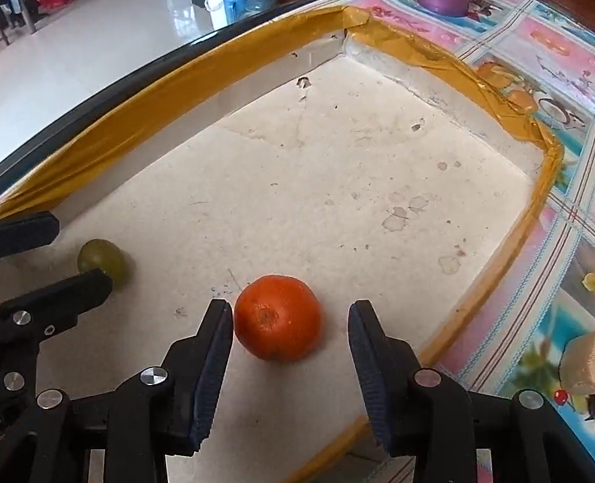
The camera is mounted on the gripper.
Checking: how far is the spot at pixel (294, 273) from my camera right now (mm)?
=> Around 169 millimetres.
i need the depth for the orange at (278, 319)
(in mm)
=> That's 131 millimetres.
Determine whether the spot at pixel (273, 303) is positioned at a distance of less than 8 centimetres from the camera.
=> no
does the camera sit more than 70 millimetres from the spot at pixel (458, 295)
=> yes
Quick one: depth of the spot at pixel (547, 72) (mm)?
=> I'd say 264 millimetres.
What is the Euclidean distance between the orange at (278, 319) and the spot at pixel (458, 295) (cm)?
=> I get 8.9 centimetres.
